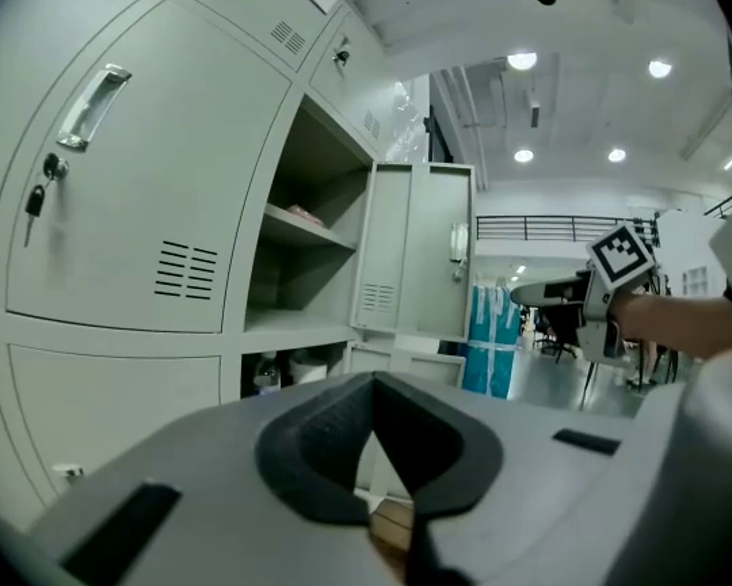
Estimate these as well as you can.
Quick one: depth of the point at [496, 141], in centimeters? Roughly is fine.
It's 371 centimeters away.
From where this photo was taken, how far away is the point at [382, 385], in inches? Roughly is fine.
Looks like 4 inches.
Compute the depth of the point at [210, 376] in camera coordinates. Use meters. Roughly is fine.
About 0.22 meters.
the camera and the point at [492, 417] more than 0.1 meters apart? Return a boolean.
False
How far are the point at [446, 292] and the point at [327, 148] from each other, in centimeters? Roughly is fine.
Straight line: 44 centimeters.
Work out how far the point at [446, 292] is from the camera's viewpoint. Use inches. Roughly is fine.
Depth: 17 inches.
